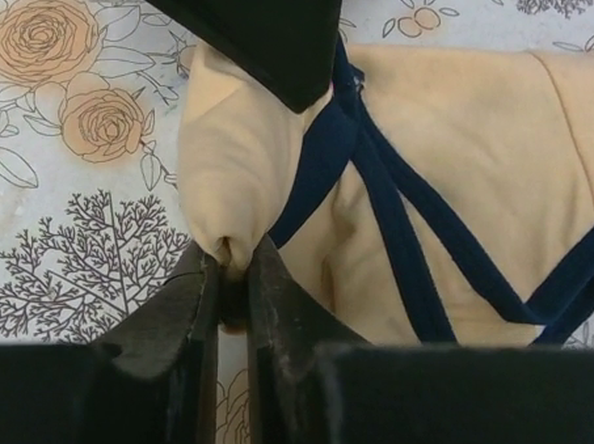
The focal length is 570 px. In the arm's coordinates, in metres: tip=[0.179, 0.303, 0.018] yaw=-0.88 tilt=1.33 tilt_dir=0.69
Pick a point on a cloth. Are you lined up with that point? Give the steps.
Cloth: at (522, 130)
Going straight down, the gripper lands at: (233, 246)
Error right in the picture ≈ 0.087 m
Error up in the picture ≈ 0.040 m
Picture right, in the arm's axes = (cos(yaw), sin(yaw)) = (cos(-0.88), sin(-0.88)) = (0.637, -0.771)
Picture up, in the arm's axes = (-sin(yaw), cos(yaw)) = (0.771, 0.637)
Move = error right × picture right + error up × picture up = 0.087 × (0.637, -0.771) + 0.040 × (0.771, 0.637) = (0.086, -0.042) m
Goal = tip + move = (0.179, 0.303) + (0.086, -0.042) = (0.265, 0.261) m
Length of the move = √(0.086² + (-0.042)²) = 0.096 m
Lined up (within 0.02 m)? 0.096 ≥ 0.02, so no
